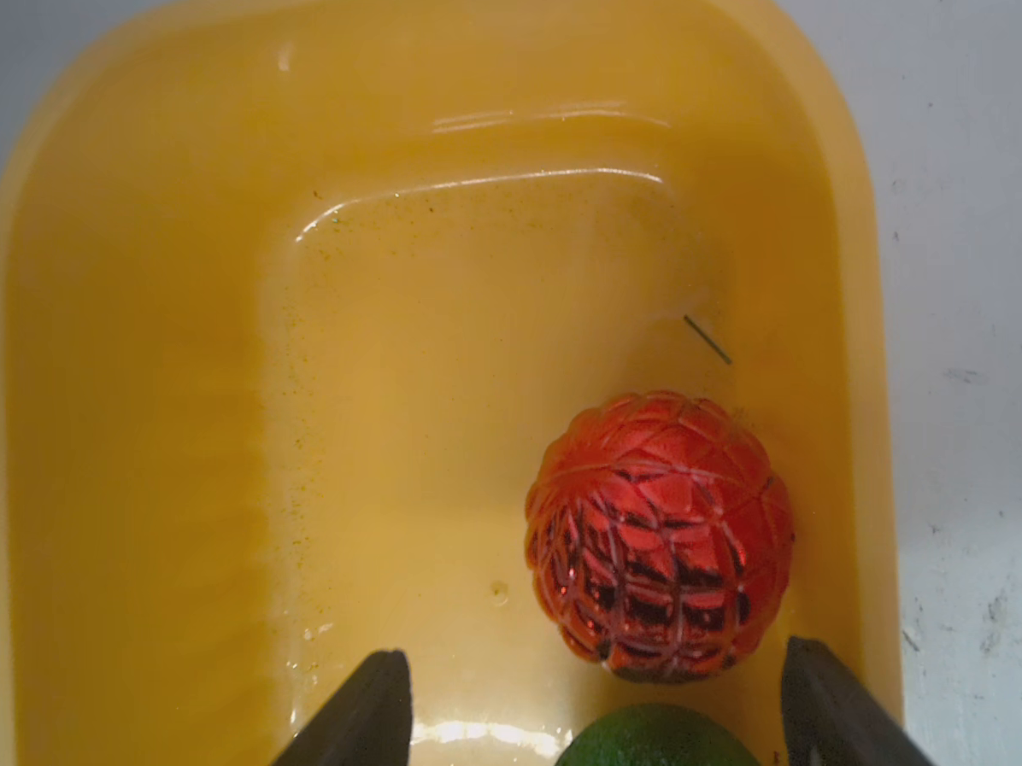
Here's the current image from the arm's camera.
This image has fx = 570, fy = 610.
estimated width of the red bauble at (x=662, y=535): 5.2 centimeters
camera range to the red bauble at (x=662, y=535): 10.7 centimeters
